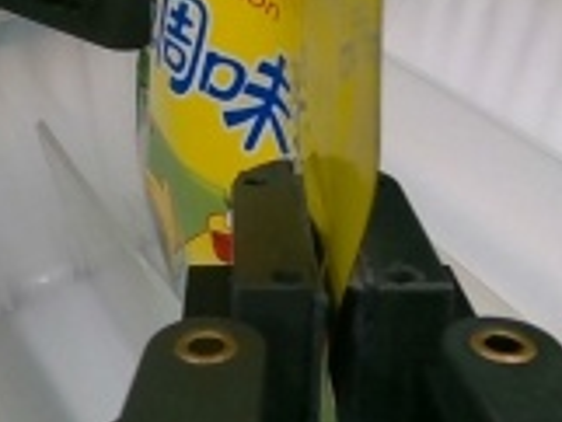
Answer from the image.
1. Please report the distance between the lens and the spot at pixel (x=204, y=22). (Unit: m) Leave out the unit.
0.103
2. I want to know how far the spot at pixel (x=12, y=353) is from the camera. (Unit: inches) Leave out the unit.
8.8
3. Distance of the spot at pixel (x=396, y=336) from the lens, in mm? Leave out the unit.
77
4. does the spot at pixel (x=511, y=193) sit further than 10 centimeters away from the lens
Yep.
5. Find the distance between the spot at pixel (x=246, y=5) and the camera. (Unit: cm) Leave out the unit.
9.9
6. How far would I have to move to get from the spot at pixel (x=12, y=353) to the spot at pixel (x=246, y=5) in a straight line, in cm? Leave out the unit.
16.2
